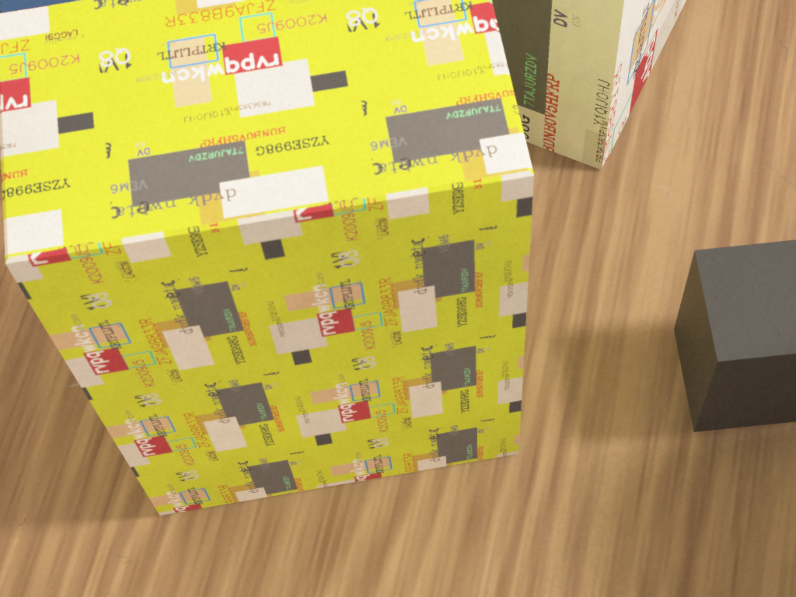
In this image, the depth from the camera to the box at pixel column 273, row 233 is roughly 11.0in.
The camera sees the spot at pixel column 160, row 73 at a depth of 11.5in.
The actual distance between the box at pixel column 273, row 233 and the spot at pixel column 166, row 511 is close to 5.8in.
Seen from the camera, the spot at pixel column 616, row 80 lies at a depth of 16.1in.
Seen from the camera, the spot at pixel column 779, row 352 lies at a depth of 14.4in.
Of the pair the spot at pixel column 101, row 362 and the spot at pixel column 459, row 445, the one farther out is the spot at pixel column 459, row 445.
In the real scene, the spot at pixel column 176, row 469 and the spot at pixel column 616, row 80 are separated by 6.3in, point to point.
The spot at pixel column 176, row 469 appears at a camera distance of 14.8in.
